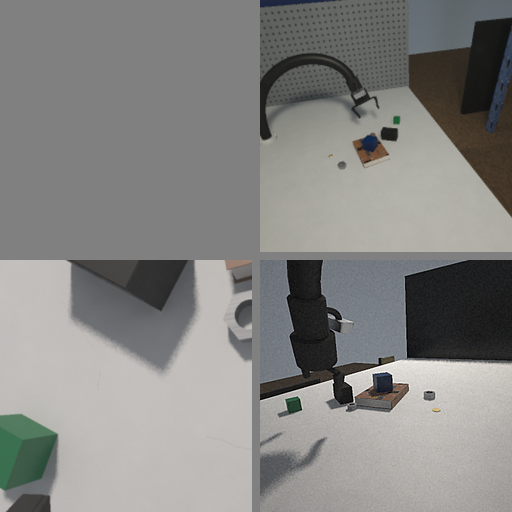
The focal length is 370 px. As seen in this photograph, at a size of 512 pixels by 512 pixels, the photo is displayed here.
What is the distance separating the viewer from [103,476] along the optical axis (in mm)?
244

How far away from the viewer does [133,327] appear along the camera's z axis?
9.34 inches

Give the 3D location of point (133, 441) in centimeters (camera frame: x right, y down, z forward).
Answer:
(0.5, 3.6, 23.5)

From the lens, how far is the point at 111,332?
0.801 ft

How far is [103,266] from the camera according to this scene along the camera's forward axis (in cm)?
18.9

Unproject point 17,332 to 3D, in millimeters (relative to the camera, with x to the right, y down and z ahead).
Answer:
(-78, -39, 278)

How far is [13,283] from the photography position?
28.1 cm

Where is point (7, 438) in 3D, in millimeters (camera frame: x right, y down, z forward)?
(-72, 32, 235)

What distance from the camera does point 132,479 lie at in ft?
0.772

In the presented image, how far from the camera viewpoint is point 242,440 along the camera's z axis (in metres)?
0.205

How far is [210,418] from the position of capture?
213 mm

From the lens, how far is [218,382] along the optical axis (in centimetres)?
21.2
